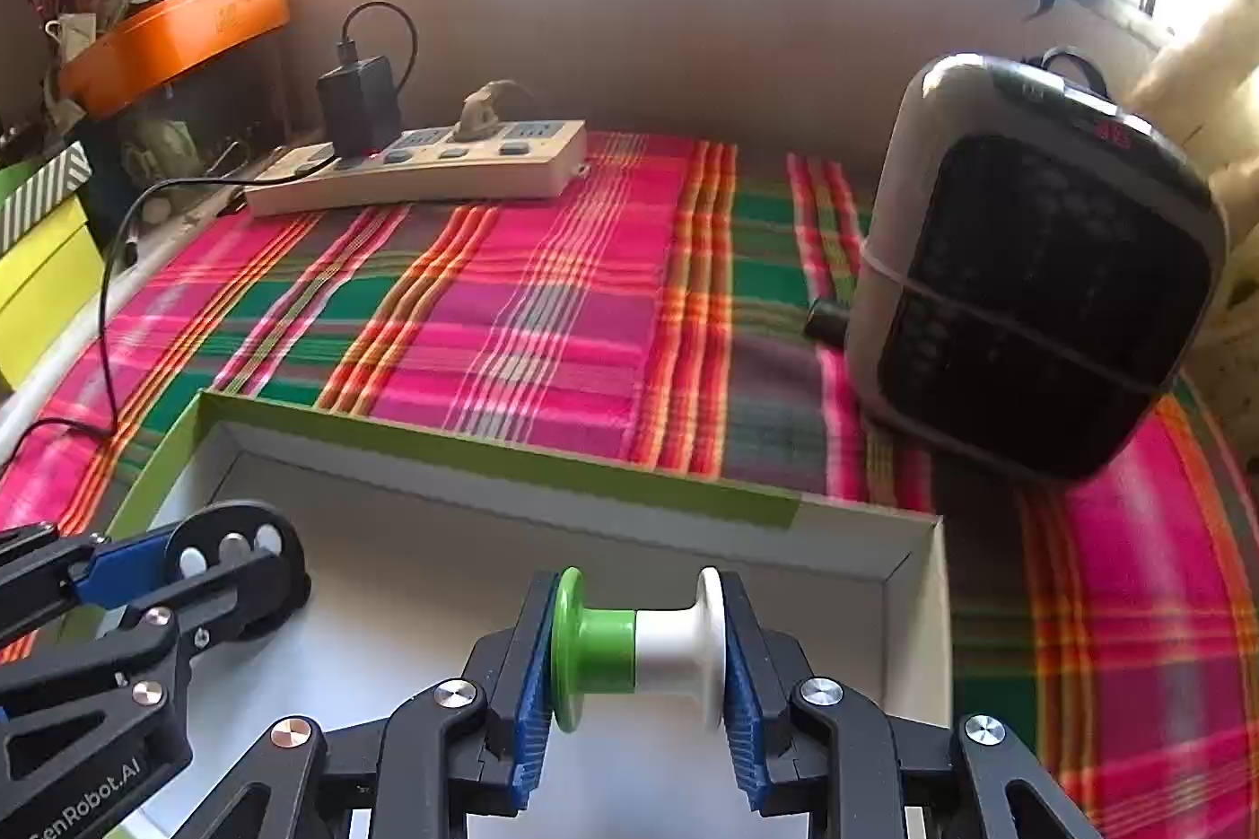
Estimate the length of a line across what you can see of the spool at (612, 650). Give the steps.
True size ≈ 3.0 cm
Endpoints: (551, 650), (725, 650)
Apparent size = 725 - 551 = 174 px
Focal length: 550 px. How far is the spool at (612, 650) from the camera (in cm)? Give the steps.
Distance = focal length * true size / apparent size = 550 * 3.0 / 174 = 9.5 cm
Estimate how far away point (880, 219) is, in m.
0.144
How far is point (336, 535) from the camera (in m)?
0.159
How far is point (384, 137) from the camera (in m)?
0.307
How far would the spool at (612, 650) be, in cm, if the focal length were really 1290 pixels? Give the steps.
Distance = focal length * true size / apparent size = 1290 * 3.0 / 174 = 22.2 cm
